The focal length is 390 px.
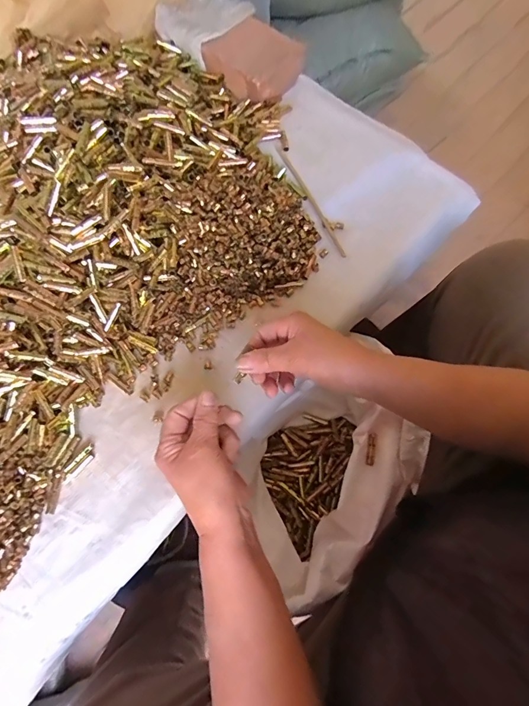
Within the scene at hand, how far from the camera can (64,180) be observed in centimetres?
43.8

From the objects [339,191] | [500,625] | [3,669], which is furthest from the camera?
[339,191]

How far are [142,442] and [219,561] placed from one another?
18.5 centimetres

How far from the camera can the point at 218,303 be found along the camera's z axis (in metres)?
0.506

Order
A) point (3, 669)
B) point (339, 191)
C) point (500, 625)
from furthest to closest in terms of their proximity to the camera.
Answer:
point (339, 191) > point (3, 669) > point (500, 625)

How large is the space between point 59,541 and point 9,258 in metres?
0.319

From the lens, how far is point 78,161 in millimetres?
434

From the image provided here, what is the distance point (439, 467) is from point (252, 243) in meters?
0.342

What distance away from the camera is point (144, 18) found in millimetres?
607

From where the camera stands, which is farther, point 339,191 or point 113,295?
point 339,191

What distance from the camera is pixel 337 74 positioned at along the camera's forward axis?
3.292ft

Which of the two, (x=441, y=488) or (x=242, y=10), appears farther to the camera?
(x=242, y=10)

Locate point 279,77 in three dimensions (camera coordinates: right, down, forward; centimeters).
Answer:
(2.4, -43.4, 61.2)

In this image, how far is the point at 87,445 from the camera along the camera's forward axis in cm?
45.4

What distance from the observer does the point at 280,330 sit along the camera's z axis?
390 mm

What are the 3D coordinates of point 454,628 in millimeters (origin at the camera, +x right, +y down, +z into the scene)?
(124, 180, 254)

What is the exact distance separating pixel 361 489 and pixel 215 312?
0.292 metres

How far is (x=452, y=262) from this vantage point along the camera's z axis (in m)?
1.127

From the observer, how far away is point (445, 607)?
0.883 ft

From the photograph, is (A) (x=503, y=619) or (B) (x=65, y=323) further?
(B) (x=65, y=323)

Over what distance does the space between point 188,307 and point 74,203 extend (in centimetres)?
17.6

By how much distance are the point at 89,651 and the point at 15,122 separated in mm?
845

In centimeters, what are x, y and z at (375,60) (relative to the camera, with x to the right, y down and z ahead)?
(29.2, -77.0, 102.0)
